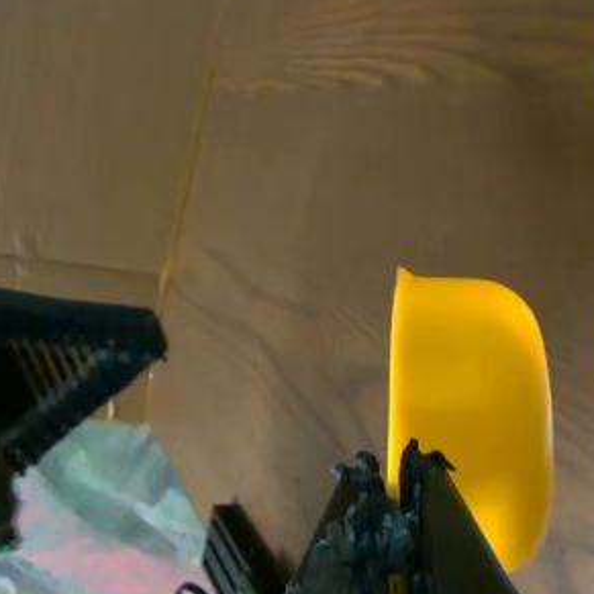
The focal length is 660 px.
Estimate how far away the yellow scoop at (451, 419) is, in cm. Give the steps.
Actual size ≈ 2.8 cm
Edges: (390, 419), (550, 419)
Size in the image = 550 − 390 = 160 px
Distance from the camera = focal length × actual size / size in the image = 660 × 2.8 / 160 = 11.5 cm
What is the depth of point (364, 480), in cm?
8.4
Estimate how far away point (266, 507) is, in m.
0.555
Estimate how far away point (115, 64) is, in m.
0.807
